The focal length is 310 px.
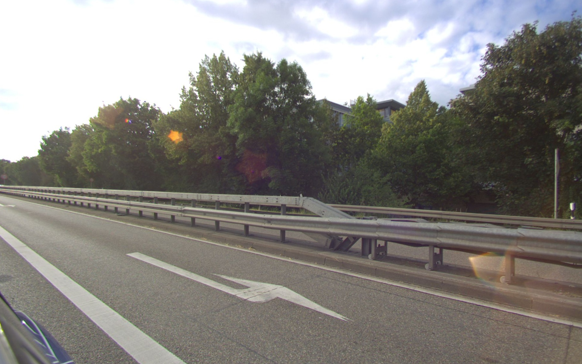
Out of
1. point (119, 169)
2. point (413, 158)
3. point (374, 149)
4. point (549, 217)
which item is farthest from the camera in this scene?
point (119, 169)

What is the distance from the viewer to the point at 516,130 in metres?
14.0

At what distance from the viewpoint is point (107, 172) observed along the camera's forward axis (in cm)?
4410

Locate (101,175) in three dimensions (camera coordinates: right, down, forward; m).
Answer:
(-30.97, -1.05, 49.93)

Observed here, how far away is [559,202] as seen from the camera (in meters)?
13.3

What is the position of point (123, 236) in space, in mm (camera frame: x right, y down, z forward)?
(-4798, 1517, 8731)

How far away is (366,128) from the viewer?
3366cm

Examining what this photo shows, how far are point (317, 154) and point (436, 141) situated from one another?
922 centimetres

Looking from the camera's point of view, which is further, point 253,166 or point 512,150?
point 253,166

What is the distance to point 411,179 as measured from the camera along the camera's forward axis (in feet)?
79.4

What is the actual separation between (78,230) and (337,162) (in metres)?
29.2

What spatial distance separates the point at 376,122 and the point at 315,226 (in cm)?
3040

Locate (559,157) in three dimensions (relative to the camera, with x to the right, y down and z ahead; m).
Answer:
(11.76, -1.02, 13.66)

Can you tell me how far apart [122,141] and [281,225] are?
4183 cm

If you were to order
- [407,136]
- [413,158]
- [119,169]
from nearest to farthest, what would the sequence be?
1. [413,158]
2. [407,136]
3. [119,169]

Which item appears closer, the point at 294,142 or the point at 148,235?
the point at 148,235

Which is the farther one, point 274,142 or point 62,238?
point 274,142

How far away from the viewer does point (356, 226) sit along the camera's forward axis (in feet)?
18.7

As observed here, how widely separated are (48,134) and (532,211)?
78.8 meters

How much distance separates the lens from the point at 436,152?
2359 cm

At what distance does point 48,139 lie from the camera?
61.3 metres

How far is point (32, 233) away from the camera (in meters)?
9.20

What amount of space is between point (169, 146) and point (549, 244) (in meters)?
29.8
